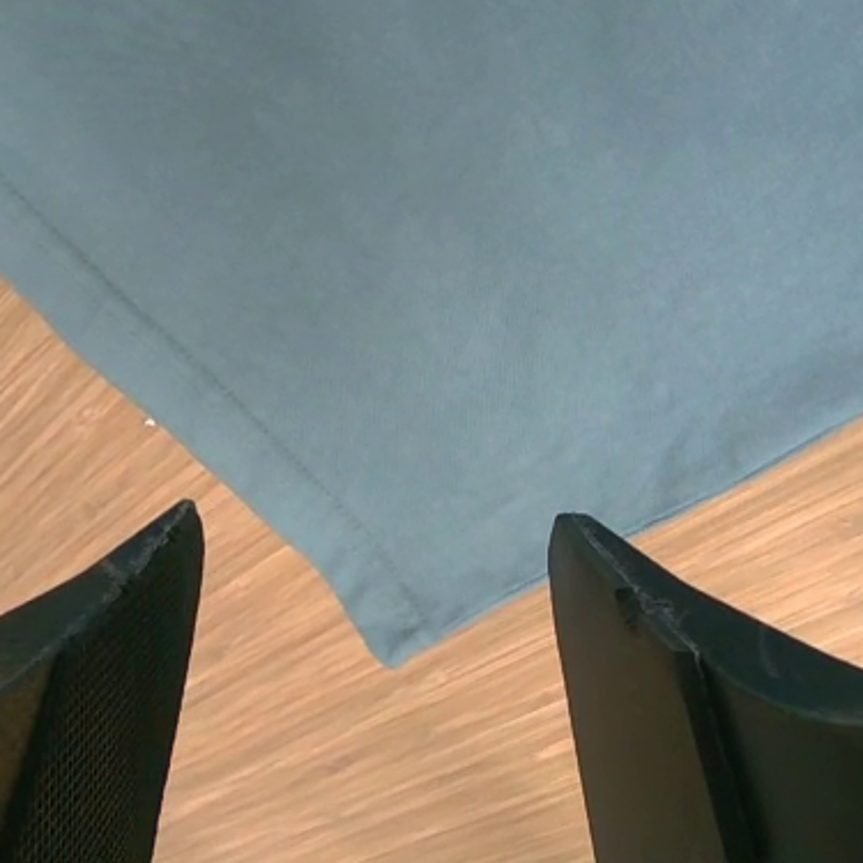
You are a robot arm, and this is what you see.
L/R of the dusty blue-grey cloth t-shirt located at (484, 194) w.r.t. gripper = Right
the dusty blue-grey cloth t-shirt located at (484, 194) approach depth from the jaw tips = 8.7 cm
